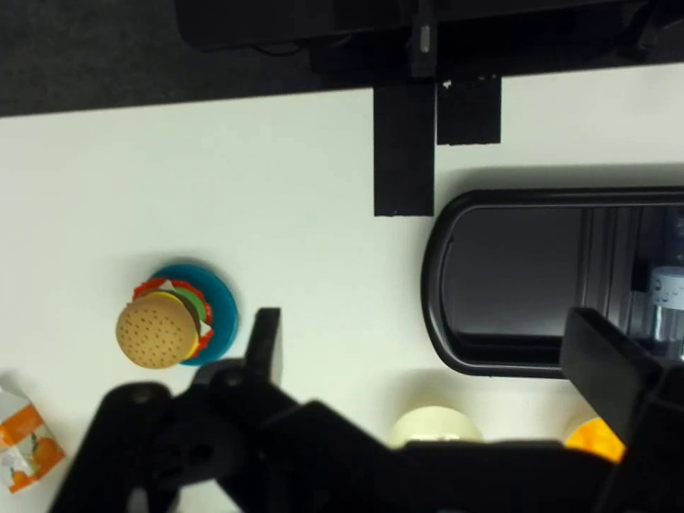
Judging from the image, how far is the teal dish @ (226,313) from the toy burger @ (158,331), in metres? Roughly 0.068m.
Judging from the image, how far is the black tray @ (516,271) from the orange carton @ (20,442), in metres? Roughly 0.500m.
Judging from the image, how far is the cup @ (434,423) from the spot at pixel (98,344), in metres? Roughly 0.336m.
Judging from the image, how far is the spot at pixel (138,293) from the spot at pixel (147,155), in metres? Roughly 0.127m.
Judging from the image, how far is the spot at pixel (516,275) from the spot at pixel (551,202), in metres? Roughly 0.068m.
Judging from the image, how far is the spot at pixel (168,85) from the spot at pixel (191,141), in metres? Roughly 1.103m.
